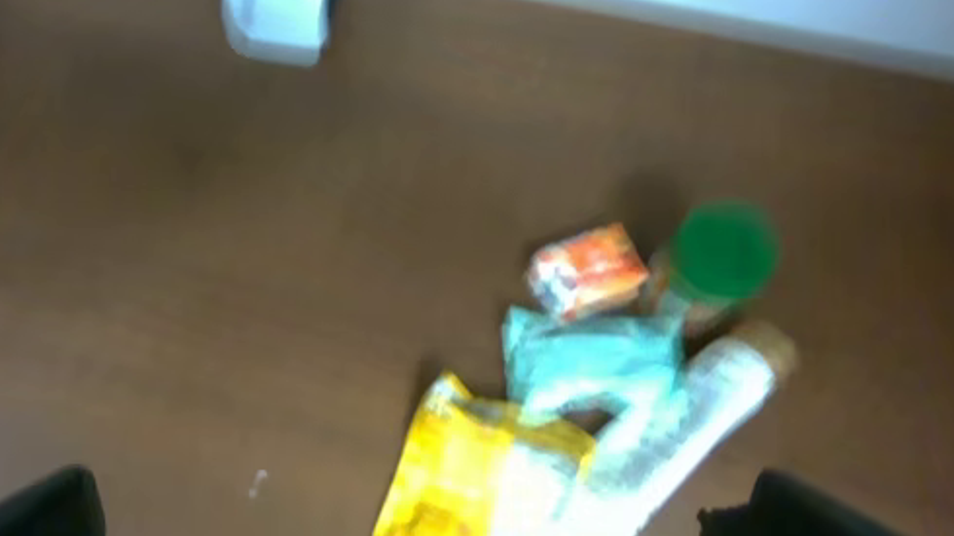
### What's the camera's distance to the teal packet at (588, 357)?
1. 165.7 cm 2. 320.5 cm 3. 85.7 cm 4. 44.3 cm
4. 44.3 cm

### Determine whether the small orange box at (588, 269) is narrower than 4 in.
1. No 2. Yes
2. Yes

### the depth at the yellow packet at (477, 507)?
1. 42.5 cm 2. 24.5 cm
1. 42.5 cm

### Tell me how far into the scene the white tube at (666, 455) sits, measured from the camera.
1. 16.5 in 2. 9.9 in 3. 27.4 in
1. 16.5 in

